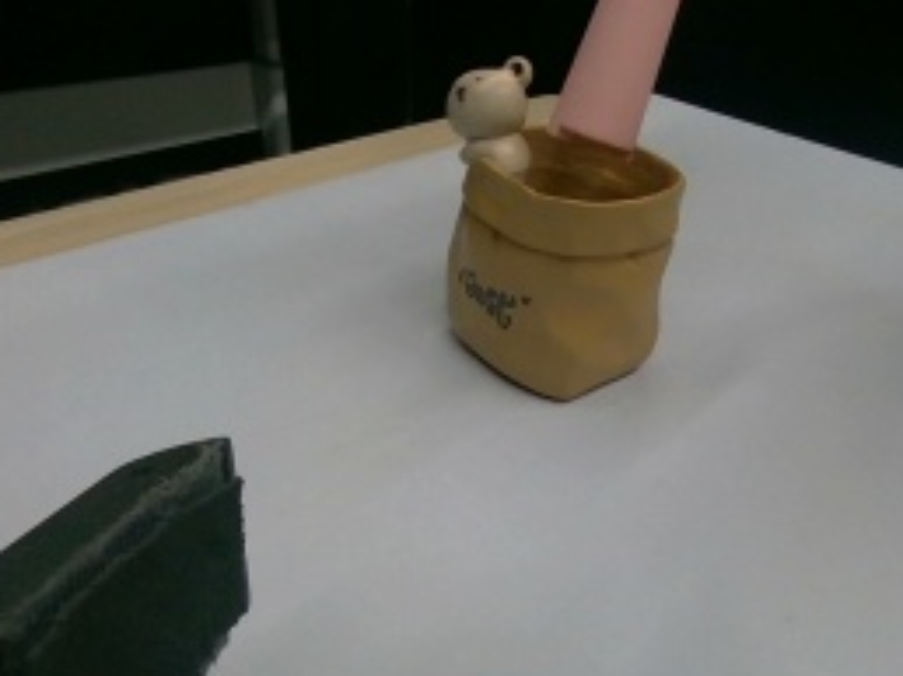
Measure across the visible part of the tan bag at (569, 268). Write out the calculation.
Actual size ≈ 7.5 cm
Edges: (454, 246), (657, 286)
Size in the image = √((657 − 454)² + (286 − 246)²) = 207 px
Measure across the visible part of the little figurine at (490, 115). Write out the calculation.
Actual size ≈ 2.4 cm
Edges: (449, 115), (523, 115)
Size in the image = 523 − 449 = 74 px
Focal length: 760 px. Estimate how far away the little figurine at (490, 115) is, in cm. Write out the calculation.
Distance = focal length × actual size / size in the image = 760 × 2.4 / 74 = 24.6 cm
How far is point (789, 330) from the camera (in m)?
0.348
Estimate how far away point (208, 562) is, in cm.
7.6
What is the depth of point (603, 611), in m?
0.210
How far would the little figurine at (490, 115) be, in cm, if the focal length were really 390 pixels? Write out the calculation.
Distance = focal length × actual size / size in the image = 390 × 2.4 / 74 = 12.6 cm
